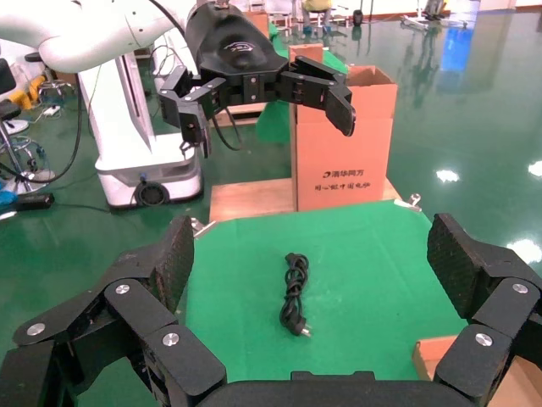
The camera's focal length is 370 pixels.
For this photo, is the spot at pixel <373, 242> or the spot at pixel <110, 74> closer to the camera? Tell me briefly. The spot at pixel <373, 242> is closer.
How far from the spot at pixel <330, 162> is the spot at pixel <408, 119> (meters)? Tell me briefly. About 1.60 m, straight-line.
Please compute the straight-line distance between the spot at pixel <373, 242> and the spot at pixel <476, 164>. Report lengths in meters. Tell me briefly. Around 1.69 m, point to point.
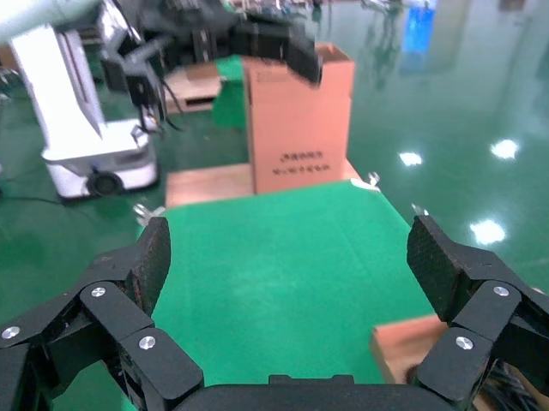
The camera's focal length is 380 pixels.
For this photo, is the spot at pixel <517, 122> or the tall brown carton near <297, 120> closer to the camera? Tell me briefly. The tall brown carton near <297, 120> is closer.
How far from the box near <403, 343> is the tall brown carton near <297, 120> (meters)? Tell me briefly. About 0.96 m, straight-line.
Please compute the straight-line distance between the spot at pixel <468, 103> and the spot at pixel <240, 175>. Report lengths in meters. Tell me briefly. Around 1.80 m, point to point.
